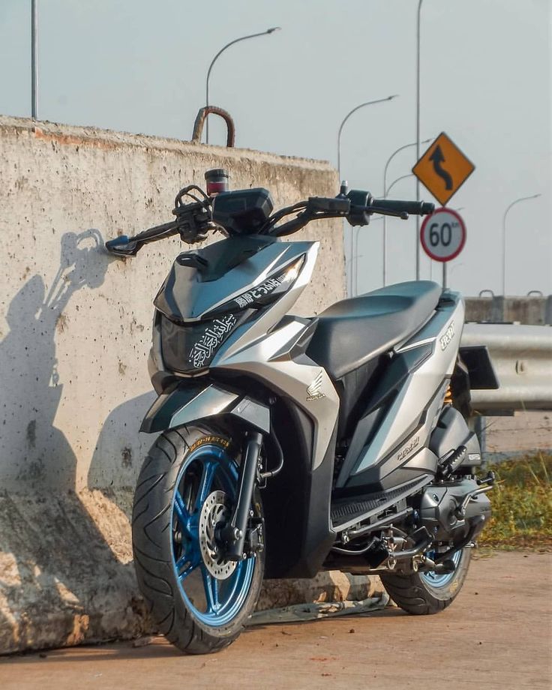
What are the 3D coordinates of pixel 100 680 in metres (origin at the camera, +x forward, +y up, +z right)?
(3.88, -1.01, -0.53)

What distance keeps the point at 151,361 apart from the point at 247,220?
0.59 metres

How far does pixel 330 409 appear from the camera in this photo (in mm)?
4430

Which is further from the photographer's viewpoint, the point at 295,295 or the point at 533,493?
the point at 533,493

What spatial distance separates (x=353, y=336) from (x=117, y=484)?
1.18 m

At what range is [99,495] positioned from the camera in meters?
5.01

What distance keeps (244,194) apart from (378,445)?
1042mm

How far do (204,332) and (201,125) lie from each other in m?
1.86

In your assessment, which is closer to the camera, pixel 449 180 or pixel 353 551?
pixel 353 551

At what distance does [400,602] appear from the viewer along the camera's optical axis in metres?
5.27

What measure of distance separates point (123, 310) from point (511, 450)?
7.14 m

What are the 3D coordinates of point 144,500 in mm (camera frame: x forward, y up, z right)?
(3955, -478, -404)

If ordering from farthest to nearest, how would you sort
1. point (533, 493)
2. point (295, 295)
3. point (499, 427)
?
point (499, 427) > point (533, 493) > point (295, 295)

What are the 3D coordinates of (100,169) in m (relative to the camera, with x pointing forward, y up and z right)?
(5.09, 0.69, -0.69)

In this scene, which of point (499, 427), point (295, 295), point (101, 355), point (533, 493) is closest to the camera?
point (295, 295)

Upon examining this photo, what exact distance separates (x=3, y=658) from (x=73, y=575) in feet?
1.47

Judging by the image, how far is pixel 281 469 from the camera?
14.5ft

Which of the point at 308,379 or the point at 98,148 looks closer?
the point at 308,379

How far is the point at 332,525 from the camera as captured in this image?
4.47 m

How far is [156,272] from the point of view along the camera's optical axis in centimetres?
532

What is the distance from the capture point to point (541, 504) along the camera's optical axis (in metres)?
7.61

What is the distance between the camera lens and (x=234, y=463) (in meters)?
4.26

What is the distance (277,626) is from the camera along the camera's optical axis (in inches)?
193
